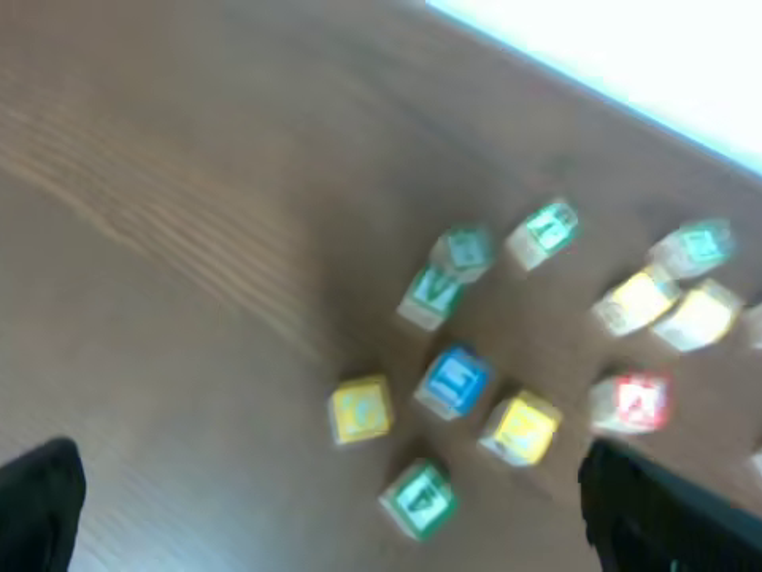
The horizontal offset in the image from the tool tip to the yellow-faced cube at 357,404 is 1.9 cm right.
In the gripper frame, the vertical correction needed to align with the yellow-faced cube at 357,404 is 13.2 cm down.
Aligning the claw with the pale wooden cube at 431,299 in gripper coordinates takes 6.9 cm right and 8.8 cm down.
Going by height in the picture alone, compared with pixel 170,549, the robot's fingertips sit higher.
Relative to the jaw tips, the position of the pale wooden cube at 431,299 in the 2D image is higher.
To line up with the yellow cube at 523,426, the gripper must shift right.
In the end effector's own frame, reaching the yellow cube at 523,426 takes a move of 12.2 cm right, 14.7 cm down and 17.9 cm forward.
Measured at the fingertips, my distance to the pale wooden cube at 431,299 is 26.1 cm.
